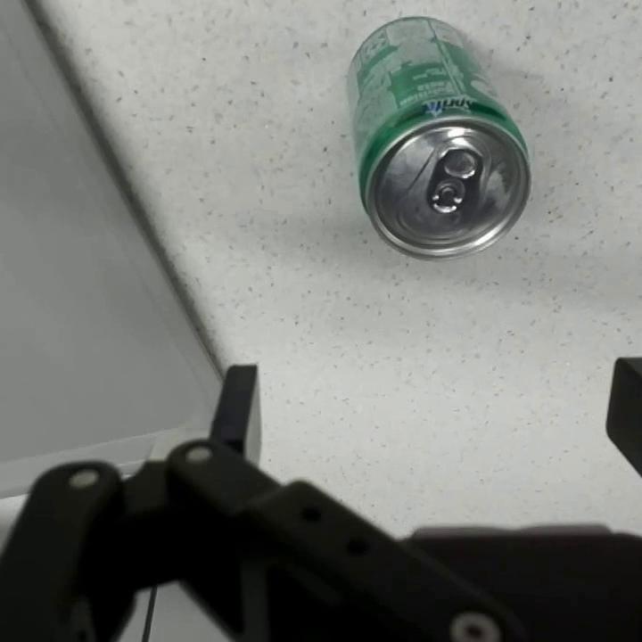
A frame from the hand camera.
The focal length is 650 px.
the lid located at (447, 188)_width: 2.1 inches.
